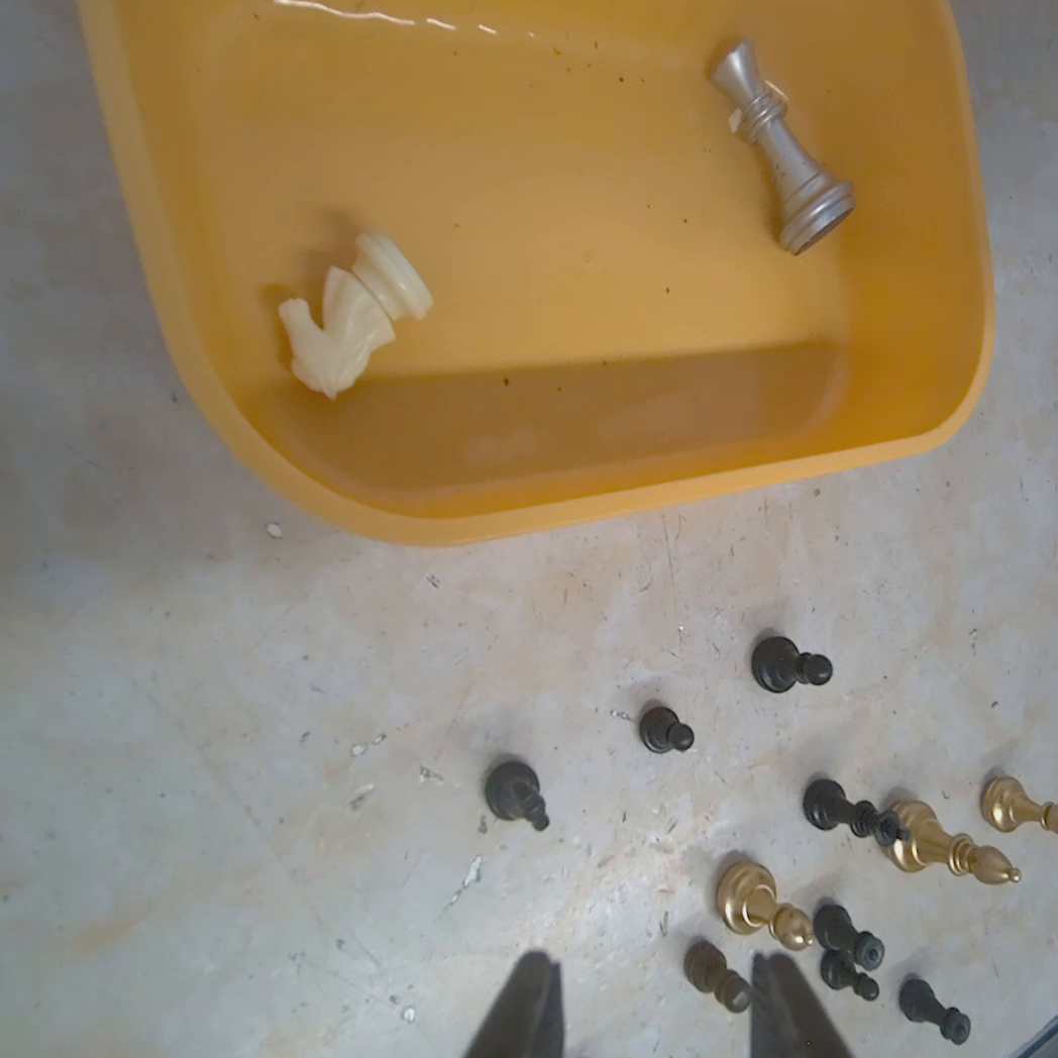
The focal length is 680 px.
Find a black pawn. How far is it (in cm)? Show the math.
Location: (778, 663)
Opposite edges: (751, 664), (831, 664)
Span in the image = 831 - 751 = 80 px
Actual span ≈ 3.1 cm
Distance = focal length * actual span / span in the image = 680 * 3.1 / 80 = 26.4 cm
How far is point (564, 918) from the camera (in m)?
0.231
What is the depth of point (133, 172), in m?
0.126
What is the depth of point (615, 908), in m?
0.240
